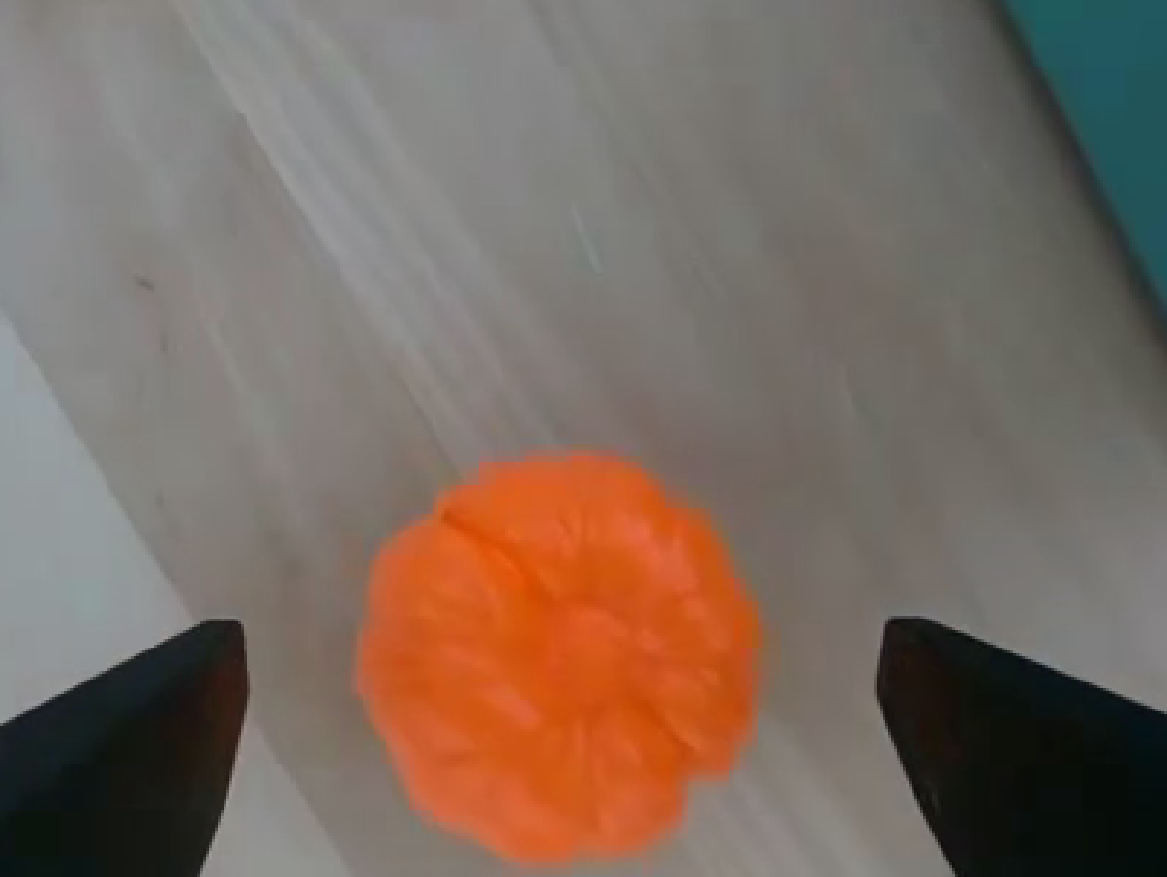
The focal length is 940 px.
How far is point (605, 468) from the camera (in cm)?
11.5
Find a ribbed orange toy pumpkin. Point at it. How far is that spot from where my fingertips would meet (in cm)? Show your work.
Where the fingertips would meet: at (574, 670), depth ≈ 11.0 cm
Ribbed orange toy pumpkin: at (558, 628), depth ≈ 10.8 cm
Ahead = object depth − fingertip depth = 10.8 − 11.0 = -0.2 cm
Right of the fingertips ≈ -0.2 cm
Down from the fingertips ≈ -0.5 cm
Straight-line distance = √(ahead² + right² + down²) = √((-0.2)² + (-0.2)² + (-0.5)²) = 0.6 cm
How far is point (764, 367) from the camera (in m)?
0.145
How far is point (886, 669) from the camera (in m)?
0.106
